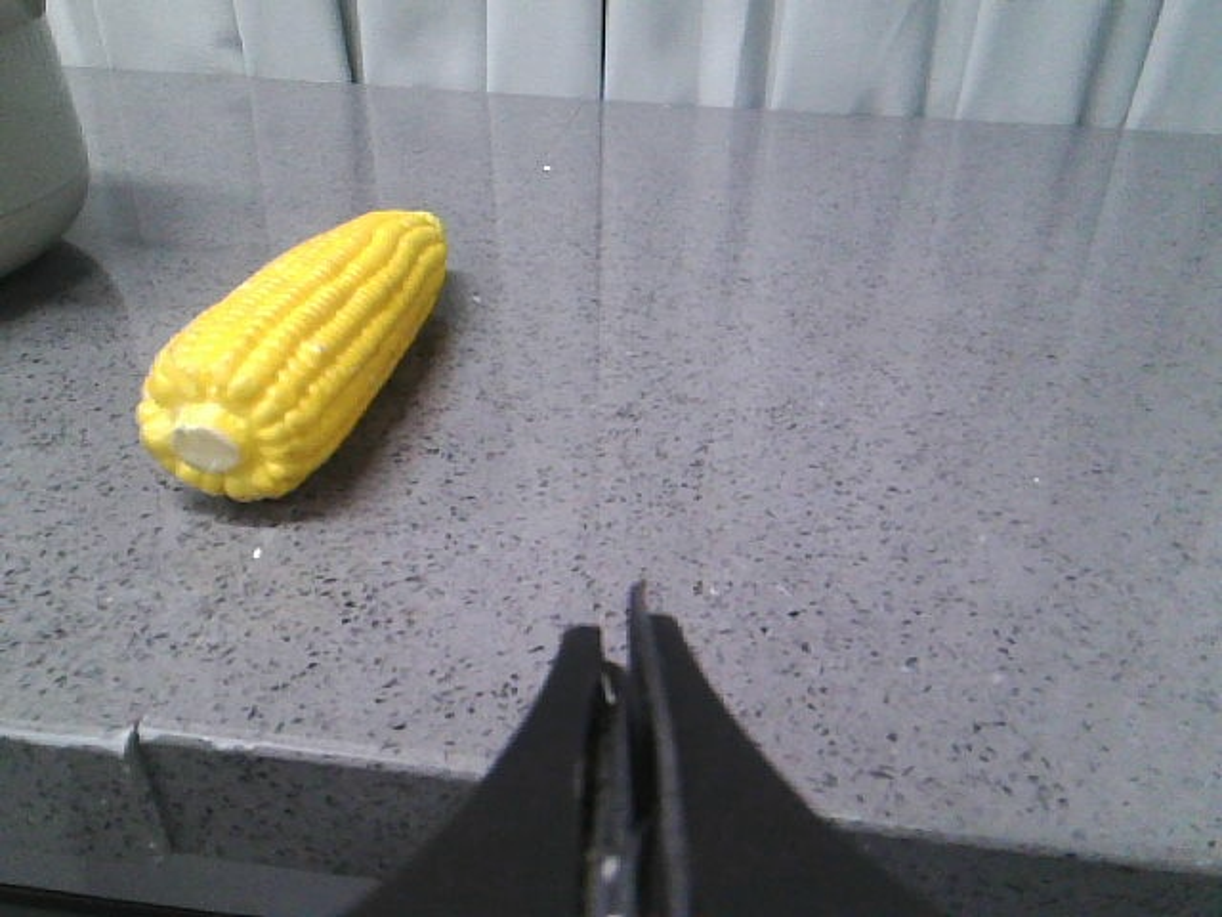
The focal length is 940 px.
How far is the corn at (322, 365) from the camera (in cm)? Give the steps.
Actual size ≈ 5.1 cm
Opposite edges: (242, 285), (368, 411)
Apparent size = √((368 − 242)² + (411 − 285)²) = 178 px
Distance = focal length × actual size ÷ apparent size = 940 × 5.1 ÷ 178 = 26.9 cm
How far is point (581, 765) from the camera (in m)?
0.081
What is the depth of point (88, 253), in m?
0.418
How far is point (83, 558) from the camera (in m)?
0.238
